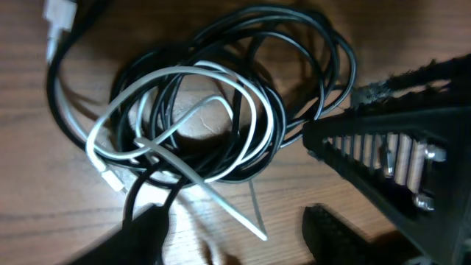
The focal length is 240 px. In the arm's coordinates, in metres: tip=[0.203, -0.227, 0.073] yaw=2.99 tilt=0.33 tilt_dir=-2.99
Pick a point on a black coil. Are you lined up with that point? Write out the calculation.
Black coil: at (295, 87)
Spot straight below the gripper: (198, 139)
Error right in the picture ≈ 0.074 m
Error up in the picture ≈ 0.034 m
Picture right, in the arm's axes = (cos(yaw), sin(yaw)) = (cos(2.99), sin(2.99)) = (-0.989, 0.151)
Picture up, in the arm's axes = (-sin(yaw), cos(yaw)) = (-0.151, -0.989)
Move = error right * picture right + error up * picture up = 0.074 * (-0.989, 0.151) + 0.034 * (-0.151, -0.989) = (-0.078, -0.022) m
New position = tip + move = (0.203, -0.227) + (-0.078, -0.022) = (0.125, -0.249) m
Distance to move = sqrt((-0.078)^2 + (-0.022)^2) = 0.081 m
Lined up (within 0.02 m)? 0.081 >= 0.02, so no
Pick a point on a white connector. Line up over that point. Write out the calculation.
White connector: at (57, 17)
Spot straight below the gripper: (198, 139)
Error right in the picture ≈ -0.068 m
Error up in the picture ≈ 0.077 m
Picture right, in the arm's axes = (cos(yaw), sin(yaw)) = (cos(2.99), sin(2.99)) = (-0.989, 0.151)
Picture up, in the arm's axes = (-sin(yaw), cos(yaw)) = (-0.151, -0.989)
Move = error right * picture right + error up * picture up = -0.068 * (-0.989, 0.151) + 0.077 * (-0.151, -0.989) = (0.056, -0.086) m
New position = tip + move = (0.203, -0.227) + (0.056, -0.086) = (0.259, -0.313) m
Distance to move = sqrt(0.056^2 + (-0.086)^2) = 0.103 m
Lined up before moving (within 0.02 m)? 0.103 >= 0.02, so no
